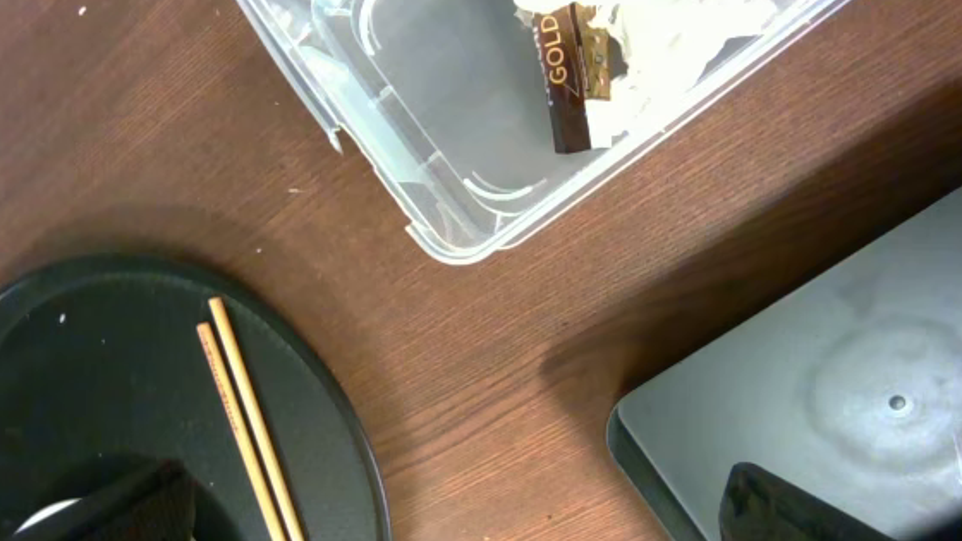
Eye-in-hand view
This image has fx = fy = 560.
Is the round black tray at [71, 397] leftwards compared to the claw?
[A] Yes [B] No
[A] Yes
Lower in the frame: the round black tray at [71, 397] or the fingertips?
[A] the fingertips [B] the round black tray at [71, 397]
[A] the fingertips
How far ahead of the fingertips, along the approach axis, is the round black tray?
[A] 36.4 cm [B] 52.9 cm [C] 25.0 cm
[C] 25.0 cm
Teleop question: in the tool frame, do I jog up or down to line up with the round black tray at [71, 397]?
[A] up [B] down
[B] down
